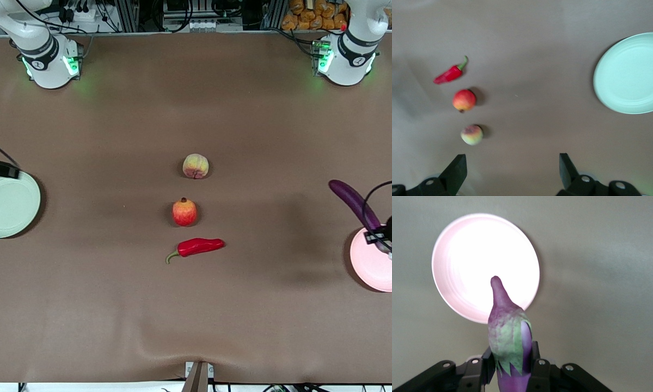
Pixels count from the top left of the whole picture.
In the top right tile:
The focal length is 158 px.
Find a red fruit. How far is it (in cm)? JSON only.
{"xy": [464, 100], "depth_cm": 54.6}
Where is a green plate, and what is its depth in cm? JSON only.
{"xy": [628, 75], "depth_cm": 44.5}
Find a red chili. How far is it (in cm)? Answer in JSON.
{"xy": [449, 74], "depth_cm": 55.3}
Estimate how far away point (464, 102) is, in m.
0.547
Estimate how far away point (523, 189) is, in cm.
74.3
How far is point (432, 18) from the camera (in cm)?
52.7
